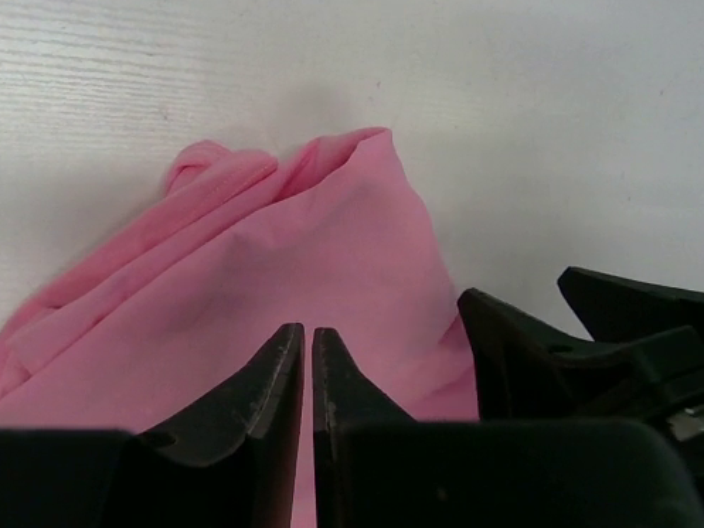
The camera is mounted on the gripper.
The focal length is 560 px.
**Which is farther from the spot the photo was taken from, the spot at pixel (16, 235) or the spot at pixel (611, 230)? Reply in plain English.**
The spot at pixel (611, 230) is the farther one.

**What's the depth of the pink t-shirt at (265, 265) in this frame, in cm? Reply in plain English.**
That's 24.5 centimetres.

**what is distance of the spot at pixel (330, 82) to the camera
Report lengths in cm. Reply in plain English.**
The depth is 27.1 centimetres.

